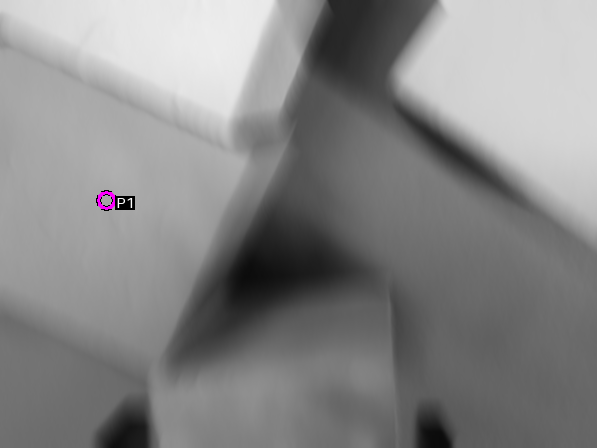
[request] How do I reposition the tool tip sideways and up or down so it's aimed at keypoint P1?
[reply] 3.6cm to the left; 7.9cm up
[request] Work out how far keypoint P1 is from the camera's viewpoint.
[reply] 11.1cm
